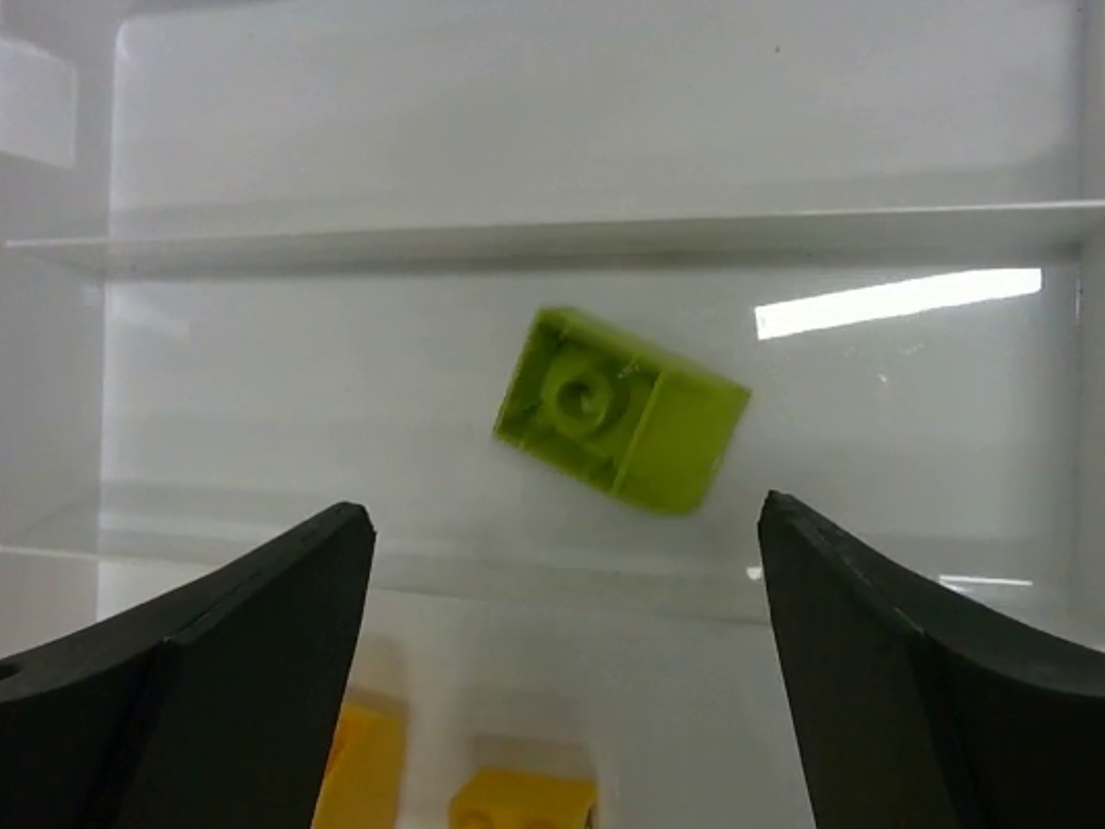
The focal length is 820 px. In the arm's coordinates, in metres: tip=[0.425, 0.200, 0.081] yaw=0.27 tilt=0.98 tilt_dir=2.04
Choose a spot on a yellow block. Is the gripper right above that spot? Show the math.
Yellow block: at (521, 827)
Where the gripper would land: (632, 505)
Error right in the picture ≈ -0.023 m
Error up in the picture ≈ -0.072 m
Picture right, in the arm's axes = (cos(yaw), sin(yaw)) = (cos(0.27), sin(0.27)) = (0.964, 0.267)
Picture up, in the arm's axes = (-sin(yaw), cos(yaw)) = (-0.267, 0.964)
Move = error right × picture right + error up × picture up = -0.023 × (0.964, 0.267) + (-0.072) × (-0.267, 0.964) = (-0.003, -0.076) m
Target = tip + move = (0.425, 0.200) + (-0.003, -0.076) = (0.422, 0.124) m
Distance to move = √((-0.003)² + (-0.076)²) = 0.076 m
Lined up (within 0.02 m)? 0.076 ≥ 0.02, so no
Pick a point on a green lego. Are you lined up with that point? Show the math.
Green lego: at (614, 410)
Where the gripper would land: (632, 505)
Error right in the picture ≈ 0.002 m
Error up in the picture ≈ 0.021 m
Picture right, in the arm's axes = (cos(yaw), sin(yaw)) = (cos(0.27), sin(0.27)) = (0.964, 0.267)
Picture up, in the arm's axes = (-sin(yaw), cos(yaw)) = (-0.267, 0.964)
Move = error right × picture right + error up × picture up = 0.002 × (0.964, 0.267) + 0.021 × (-0.267, 0.964) = (-0.004, 0.021) m
Target = tip + move = (0.425, 0.200) + (-0.004, 0.021) = (0.421, 0.221) m
Distance to move = √((-0.004)² + 0.021²) = 0.021 m
Lined up (within 0.02 m)? 0.021 ≥ 0.02, so no
